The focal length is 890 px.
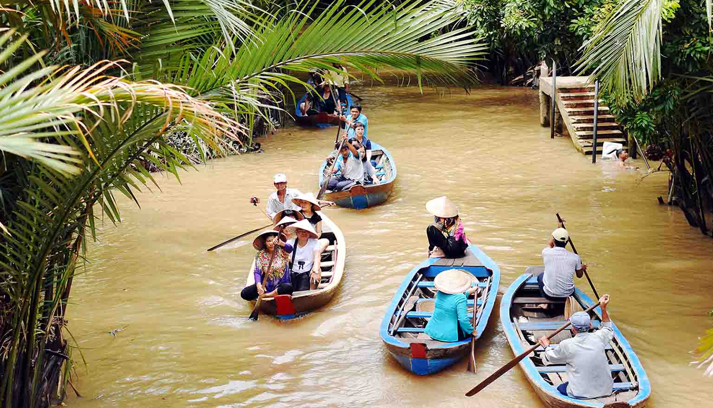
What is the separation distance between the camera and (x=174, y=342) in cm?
884

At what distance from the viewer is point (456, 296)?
7.92m

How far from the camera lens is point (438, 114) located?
816 inches

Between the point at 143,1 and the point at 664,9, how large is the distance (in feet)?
14.7

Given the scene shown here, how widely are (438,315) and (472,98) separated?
15.2m

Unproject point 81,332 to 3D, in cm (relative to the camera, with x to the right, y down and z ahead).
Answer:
(-283, 132, 912)

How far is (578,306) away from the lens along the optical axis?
844cm

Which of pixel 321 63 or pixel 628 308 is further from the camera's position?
pixel 628 308

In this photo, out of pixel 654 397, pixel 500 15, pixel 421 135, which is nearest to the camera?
pixel 654 397

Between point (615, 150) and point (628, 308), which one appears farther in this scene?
point (615, 150)

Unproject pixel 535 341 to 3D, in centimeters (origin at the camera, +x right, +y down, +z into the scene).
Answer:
(162, 125, 802)

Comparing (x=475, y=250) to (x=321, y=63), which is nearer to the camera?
(x=321, y=63)

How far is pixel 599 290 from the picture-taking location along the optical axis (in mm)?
9673

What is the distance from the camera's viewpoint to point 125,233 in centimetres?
1261

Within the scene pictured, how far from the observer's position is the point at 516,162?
51.5 feet

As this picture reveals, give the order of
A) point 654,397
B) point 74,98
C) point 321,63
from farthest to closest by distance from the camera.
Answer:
1. point 654,397
2. point 321,63
3. point 74,98

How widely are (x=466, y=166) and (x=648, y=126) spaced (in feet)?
19.7

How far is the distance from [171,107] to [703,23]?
6019 mm

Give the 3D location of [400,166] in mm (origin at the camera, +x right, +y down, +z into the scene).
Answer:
(796, -675, 15834)

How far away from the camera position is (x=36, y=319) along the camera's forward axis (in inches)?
242

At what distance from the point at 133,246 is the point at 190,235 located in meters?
0.80

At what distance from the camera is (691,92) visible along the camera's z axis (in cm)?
841

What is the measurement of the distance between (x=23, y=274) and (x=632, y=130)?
22.2ft
